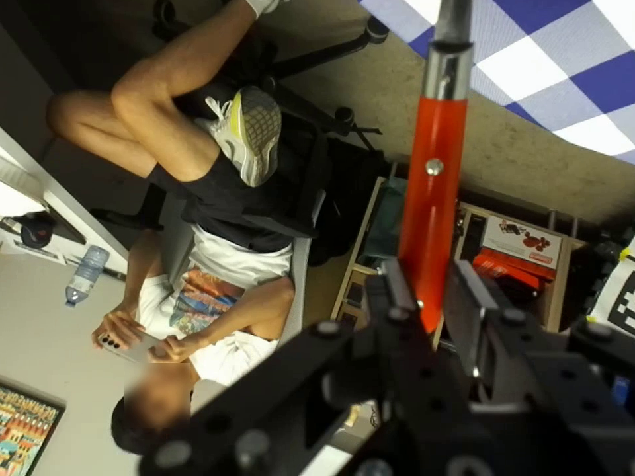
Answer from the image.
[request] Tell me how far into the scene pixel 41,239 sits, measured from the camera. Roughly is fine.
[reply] It's about 147cm away.
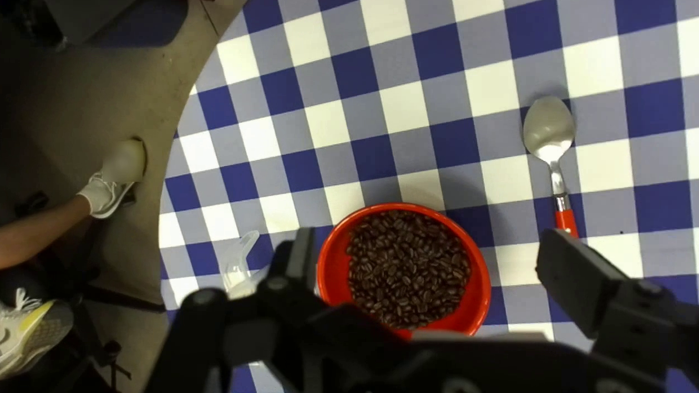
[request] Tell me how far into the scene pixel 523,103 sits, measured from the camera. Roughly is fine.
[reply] It's about 37cm away.
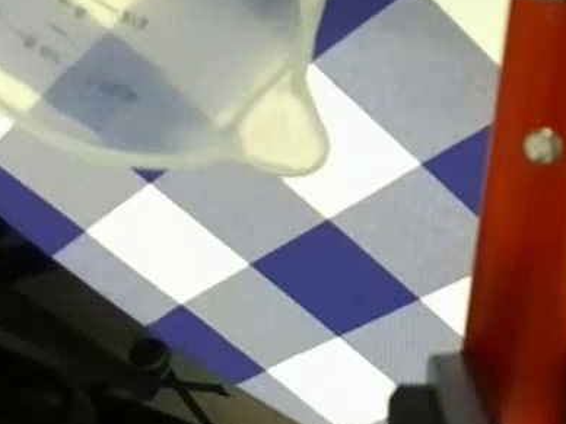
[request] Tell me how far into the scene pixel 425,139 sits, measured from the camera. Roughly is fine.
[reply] It's about 31cm away.
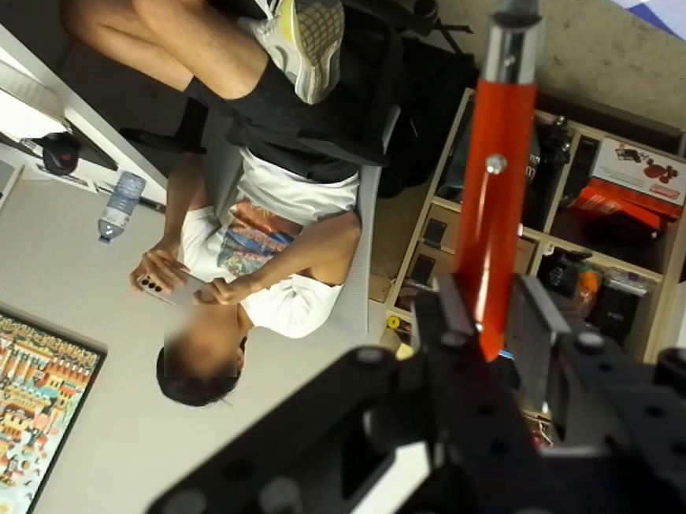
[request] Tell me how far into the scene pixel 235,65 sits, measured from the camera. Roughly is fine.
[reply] It's about 101cm away.
